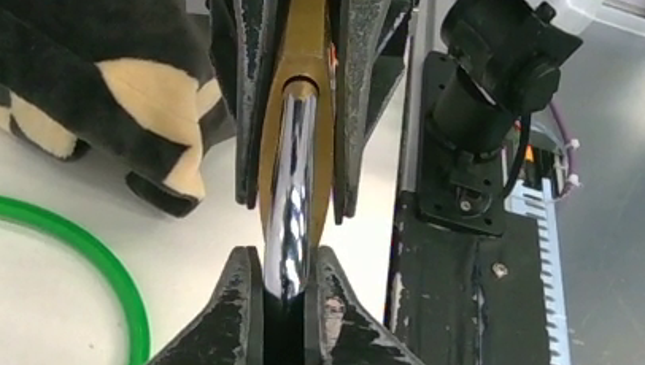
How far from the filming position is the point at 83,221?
1.456ft

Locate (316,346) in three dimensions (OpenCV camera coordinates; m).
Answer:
(-0.001, 0.022, 0.092)

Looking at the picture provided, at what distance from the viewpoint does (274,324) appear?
10.9cm

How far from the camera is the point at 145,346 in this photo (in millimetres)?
396

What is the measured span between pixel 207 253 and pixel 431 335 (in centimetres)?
15.8

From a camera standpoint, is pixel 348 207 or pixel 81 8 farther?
pixel 81 8

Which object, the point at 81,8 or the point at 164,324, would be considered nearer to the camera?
the point at 81,8

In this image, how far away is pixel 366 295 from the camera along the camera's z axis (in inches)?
18.41

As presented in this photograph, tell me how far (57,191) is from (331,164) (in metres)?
0.336

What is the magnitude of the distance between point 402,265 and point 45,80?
26.7cm

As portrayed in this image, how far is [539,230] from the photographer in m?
0.547

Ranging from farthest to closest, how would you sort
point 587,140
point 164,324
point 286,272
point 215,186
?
point 587,140, point 215,186, point 164,324, point 286,272

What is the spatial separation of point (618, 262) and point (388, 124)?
0.213 m

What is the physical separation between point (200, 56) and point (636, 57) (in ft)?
1.778

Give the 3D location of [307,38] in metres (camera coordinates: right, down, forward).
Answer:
(-0.004, -0.034, 0.160)

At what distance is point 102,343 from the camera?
1.302ft

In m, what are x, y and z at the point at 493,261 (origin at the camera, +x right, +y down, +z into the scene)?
(0.125, 0.058, 0.513)

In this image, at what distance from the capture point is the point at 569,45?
0.476m

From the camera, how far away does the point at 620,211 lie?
1.919 feet

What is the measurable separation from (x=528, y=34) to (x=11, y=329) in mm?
371

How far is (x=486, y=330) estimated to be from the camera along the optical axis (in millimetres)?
473

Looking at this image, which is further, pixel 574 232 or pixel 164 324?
pixel 574 232

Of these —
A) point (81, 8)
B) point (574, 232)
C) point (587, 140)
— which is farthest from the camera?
point (587, 140)
